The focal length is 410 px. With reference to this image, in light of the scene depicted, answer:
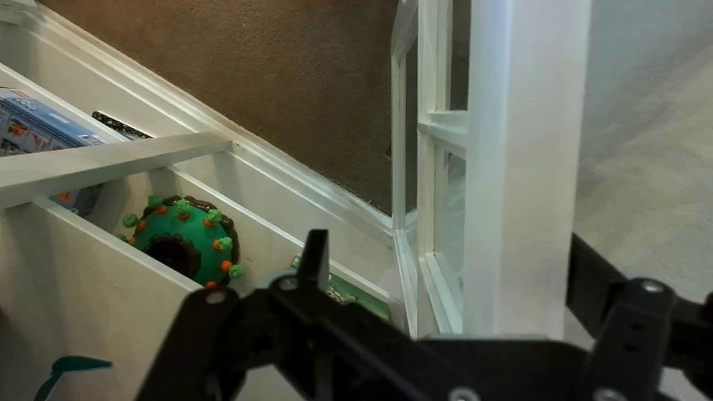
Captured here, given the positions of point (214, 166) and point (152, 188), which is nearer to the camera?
point (152, 188)

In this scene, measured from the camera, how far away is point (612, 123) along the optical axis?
1.814ft

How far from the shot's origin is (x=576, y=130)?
0.130 meters

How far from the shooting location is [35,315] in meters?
0.463

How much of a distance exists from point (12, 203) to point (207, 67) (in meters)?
0.754

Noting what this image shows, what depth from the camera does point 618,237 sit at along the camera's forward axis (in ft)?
1.408

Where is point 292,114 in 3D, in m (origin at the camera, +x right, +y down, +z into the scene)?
(-0.179, -0.235, 1.094)

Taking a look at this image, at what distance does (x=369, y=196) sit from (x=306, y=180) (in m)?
0.196

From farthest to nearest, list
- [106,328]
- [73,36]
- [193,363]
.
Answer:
[73,36], [106,328], [193,363]

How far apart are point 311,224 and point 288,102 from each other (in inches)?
13.00

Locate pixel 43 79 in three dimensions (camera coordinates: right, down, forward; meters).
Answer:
(-0.760, -0.294, 0.984)

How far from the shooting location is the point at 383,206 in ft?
3.778

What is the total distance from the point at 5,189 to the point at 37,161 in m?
0.077

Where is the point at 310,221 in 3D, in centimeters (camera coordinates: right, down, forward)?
(-12.6, 5.0, 105.0)

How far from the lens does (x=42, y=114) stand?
0.656 meters

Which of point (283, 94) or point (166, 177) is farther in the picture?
point (283, 94)

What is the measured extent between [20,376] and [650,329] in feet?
2.077

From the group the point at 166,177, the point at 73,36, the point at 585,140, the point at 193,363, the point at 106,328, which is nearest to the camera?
the point at 193,363

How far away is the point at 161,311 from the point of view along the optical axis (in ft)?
1.501

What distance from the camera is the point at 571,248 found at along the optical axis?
14.4cm

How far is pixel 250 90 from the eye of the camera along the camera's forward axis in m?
1.081

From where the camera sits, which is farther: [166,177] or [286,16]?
[286,16]

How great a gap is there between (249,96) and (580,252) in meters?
1.056
